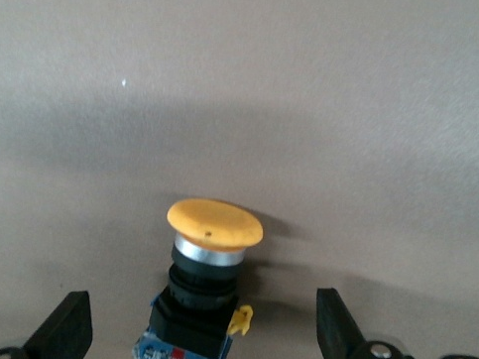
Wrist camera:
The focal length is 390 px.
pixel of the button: (207, 299)
